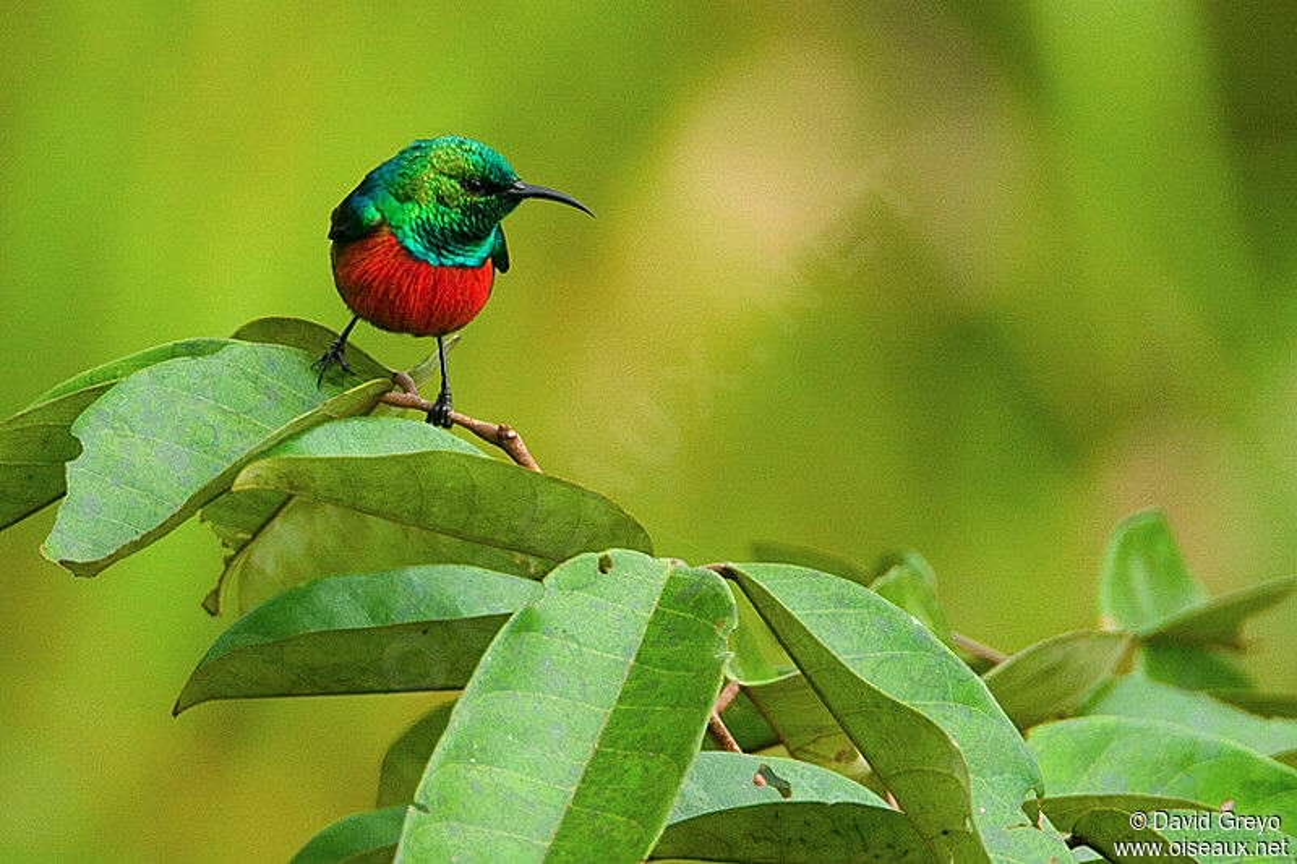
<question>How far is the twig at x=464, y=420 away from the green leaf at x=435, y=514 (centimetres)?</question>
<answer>Approximately 3.8 cm.</answer>
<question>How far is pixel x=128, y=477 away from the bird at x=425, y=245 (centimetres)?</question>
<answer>Approximately 10.1 cm.</answer>
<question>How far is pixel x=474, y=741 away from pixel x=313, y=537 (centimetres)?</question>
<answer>Approximately 12.8 cm.</answer>
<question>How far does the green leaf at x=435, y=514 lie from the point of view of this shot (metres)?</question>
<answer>About 0.386 m from the camera.</answer>
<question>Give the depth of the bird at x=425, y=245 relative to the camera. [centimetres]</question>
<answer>Looks like 43.8 cm.</answer>
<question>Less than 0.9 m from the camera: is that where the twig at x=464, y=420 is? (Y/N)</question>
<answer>Y</answer>
